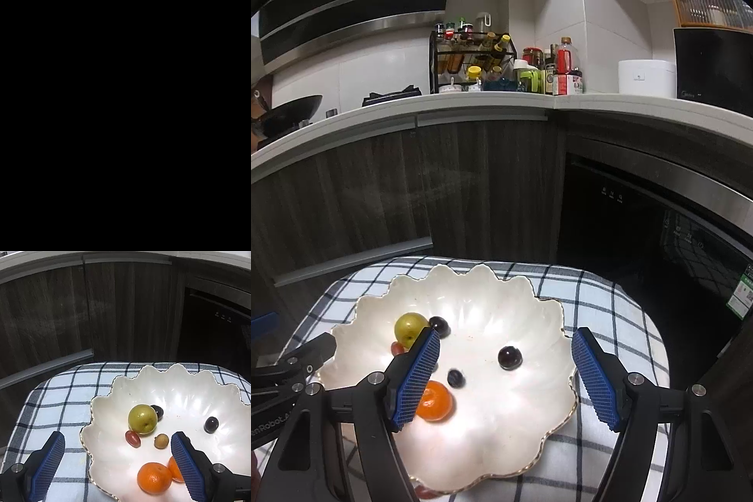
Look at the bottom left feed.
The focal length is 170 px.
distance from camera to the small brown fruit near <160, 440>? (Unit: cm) About 25.1 cm
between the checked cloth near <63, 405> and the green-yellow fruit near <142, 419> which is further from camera The checked cloth
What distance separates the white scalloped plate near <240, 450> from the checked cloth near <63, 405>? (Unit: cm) About 34.5 cm
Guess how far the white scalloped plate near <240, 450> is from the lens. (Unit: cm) About 21.9 cm
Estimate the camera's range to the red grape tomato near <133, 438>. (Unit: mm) About 262 mm
